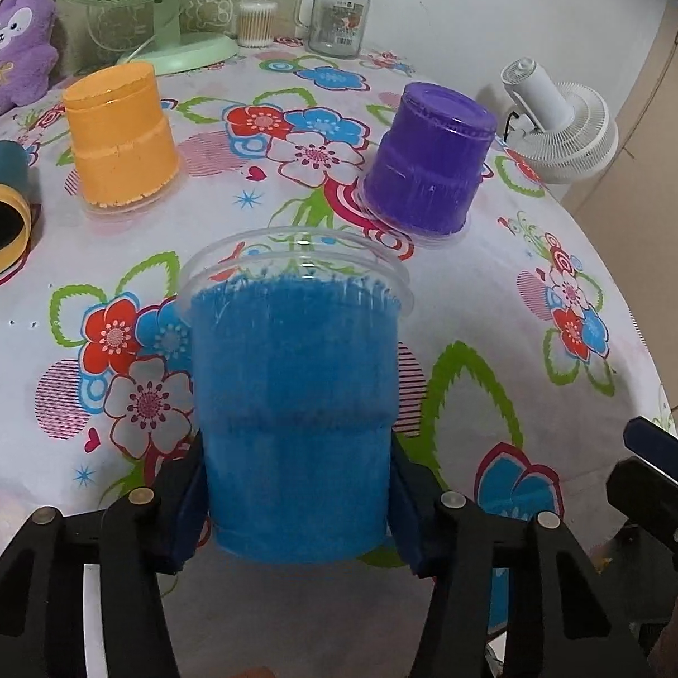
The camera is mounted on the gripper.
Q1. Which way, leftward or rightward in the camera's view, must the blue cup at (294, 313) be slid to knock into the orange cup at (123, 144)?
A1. leftward

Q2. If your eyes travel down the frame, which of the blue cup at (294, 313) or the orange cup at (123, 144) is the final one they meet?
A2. the blue cup

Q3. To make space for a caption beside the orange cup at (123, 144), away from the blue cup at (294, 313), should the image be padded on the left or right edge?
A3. left

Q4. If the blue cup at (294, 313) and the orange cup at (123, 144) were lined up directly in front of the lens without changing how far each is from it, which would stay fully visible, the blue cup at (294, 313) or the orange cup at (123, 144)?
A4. the blue cup

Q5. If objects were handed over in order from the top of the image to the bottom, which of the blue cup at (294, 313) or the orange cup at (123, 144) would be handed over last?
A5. the blue cup

